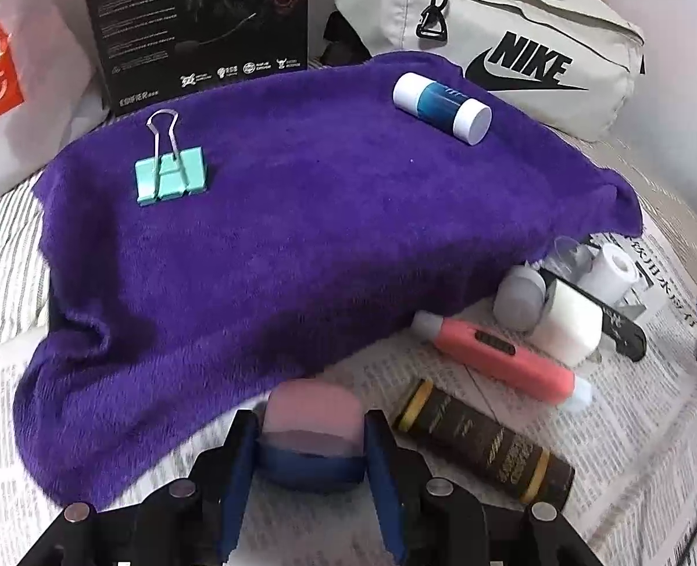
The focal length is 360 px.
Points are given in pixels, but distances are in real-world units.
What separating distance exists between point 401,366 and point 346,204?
9.5 cm

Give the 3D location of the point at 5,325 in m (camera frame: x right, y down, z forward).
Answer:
(-0.192, 0.016, 0.131)

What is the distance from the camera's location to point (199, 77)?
29.5 centimetres

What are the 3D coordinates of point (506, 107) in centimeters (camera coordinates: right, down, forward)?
(13.5, -15.2, 25.6)

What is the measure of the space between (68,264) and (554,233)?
0.778ft

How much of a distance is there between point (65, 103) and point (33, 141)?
0.045 m

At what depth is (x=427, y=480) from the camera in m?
0.074

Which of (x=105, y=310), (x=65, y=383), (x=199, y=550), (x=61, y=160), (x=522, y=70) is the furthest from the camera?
(x=522, y=70)

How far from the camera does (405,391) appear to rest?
0.411ft

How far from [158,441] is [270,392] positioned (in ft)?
0.147

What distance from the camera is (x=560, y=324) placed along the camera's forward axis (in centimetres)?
13.3

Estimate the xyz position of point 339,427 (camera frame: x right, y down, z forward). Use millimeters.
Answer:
(-2, 44, 103)

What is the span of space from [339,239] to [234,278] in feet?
0.176

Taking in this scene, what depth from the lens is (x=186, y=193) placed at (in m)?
0.189

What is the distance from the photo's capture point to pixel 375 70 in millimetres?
273

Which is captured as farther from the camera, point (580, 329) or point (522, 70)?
point (522, 70)

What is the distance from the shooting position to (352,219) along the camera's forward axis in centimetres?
18.3

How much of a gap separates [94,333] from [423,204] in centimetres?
17.5

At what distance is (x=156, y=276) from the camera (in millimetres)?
151

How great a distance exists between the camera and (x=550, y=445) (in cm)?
12.0

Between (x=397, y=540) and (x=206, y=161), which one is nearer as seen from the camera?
(x=397, y=540)

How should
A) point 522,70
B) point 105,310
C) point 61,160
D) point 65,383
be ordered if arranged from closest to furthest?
point 65,383, point 105,310, point 61,160, point 522,70

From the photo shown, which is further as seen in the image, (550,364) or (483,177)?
(483,177)
